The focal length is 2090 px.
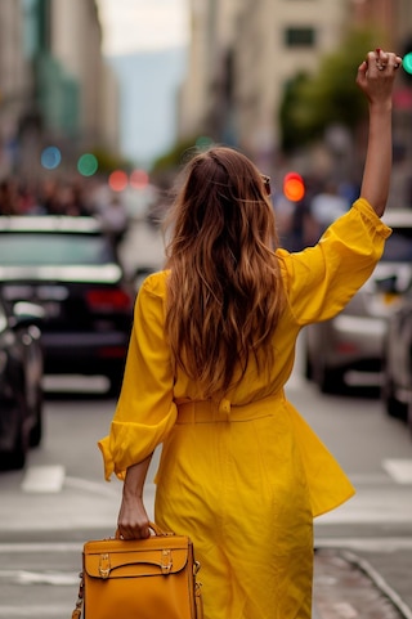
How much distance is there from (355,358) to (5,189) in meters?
8.57

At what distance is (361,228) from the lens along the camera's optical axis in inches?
195

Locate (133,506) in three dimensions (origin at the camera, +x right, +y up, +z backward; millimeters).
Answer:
(-167, -452, -4790)

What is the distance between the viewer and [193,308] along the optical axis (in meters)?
4.81

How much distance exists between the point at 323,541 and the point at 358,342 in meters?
8.92

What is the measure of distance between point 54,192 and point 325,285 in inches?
1227

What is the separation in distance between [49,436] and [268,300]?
11.0m

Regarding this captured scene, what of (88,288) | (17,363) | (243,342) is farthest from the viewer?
(88,288)

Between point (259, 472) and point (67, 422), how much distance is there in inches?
471

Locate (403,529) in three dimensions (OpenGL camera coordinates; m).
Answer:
(1.01, -1.13, -10.70)

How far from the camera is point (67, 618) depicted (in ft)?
26.4

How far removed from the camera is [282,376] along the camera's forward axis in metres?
4.97

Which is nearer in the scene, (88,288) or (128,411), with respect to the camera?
(128,411)

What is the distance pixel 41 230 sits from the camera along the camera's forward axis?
1941 cm

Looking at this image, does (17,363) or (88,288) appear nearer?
(17,363)

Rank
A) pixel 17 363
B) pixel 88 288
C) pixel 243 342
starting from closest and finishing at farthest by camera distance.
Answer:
pixel 243 342 < pixel 17 363 < pixel 88 288

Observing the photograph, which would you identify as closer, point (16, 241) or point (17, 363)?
point (17, 363)

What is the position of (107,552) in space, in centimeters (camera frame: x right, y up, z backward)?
(-22, -55, -473)

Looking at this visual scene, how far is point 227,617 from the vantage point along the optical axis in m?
4.88

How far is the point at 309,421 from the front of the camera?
55.4 ft

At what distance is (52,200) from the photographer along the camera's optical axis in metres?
35.4

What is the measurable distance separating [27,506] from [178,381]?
6838 mm

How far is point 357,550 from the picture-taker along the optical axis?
9977 millimetres
